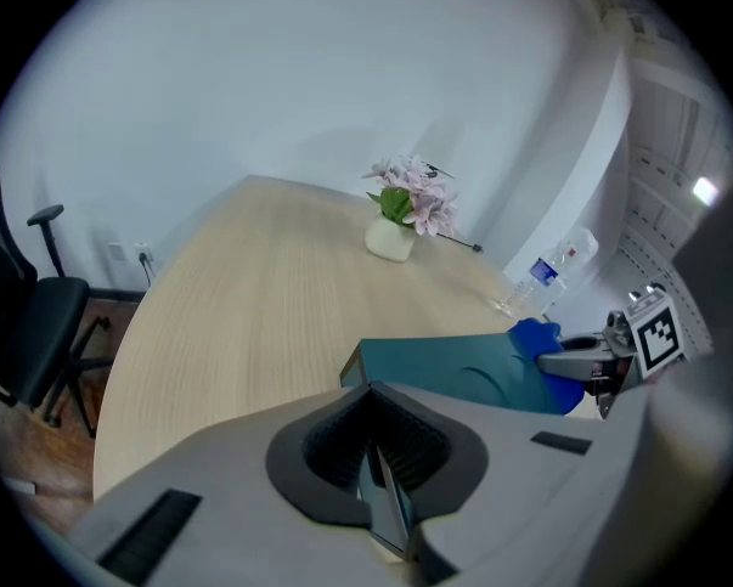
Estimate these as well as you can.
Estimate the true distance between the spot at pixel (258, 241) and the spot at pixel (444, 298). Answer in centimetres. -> approx. 36.1 cm
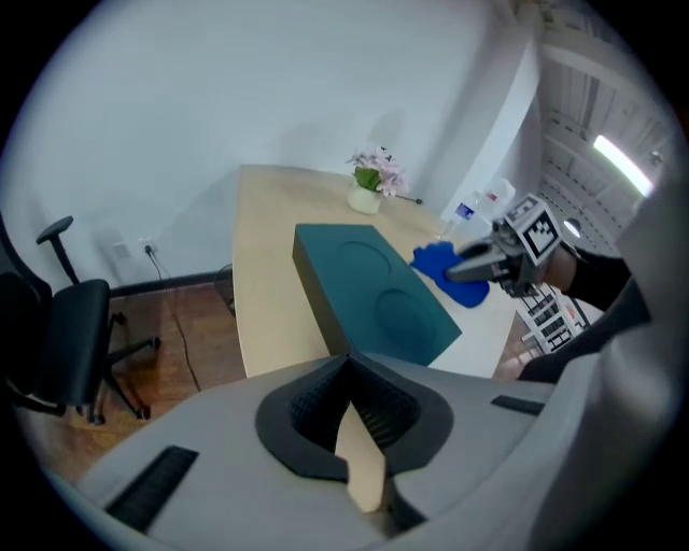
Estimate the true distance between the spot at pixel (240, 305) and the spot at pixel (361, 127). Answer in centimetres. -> approx. 92.8 cm
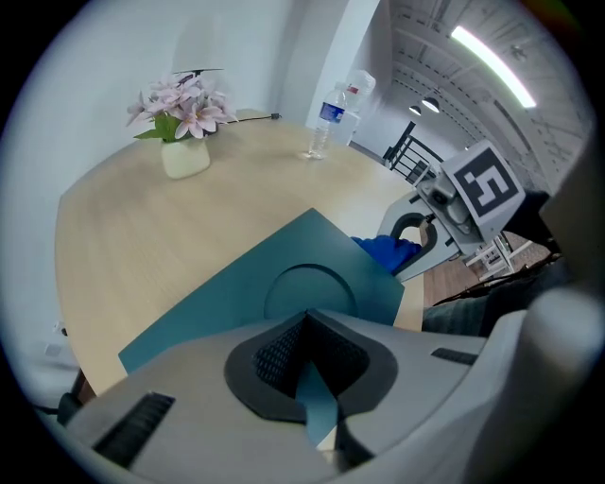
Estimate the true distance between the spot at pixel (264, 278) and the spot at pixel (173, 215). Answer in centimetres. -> approx. 20.3 cm
